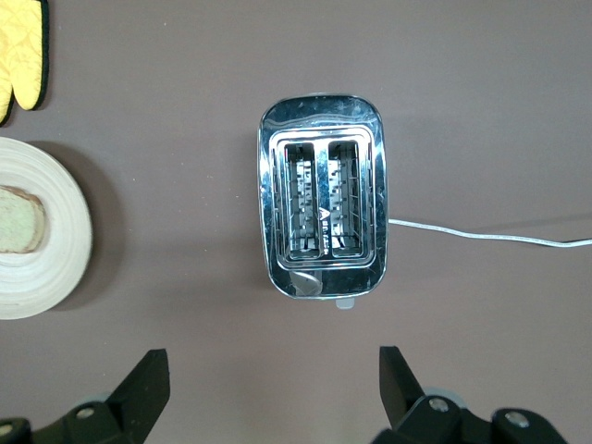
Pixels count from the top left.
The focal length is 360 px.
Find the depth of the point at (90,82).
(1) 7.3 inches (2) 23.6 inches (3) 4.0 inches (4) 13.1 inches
2
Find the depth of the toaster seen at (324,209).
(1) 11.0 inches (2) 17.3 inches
2
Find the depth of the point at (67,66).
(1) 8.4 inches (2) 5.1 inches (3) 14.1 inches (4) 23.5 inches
4
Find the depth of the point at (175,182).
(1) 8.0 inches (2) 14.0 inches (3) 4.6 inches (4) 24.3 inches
4
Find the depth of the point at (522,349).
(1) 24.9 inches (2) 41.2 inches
1
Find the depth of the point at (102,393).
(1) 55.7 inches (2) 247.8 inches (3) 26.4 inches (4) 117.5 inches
3
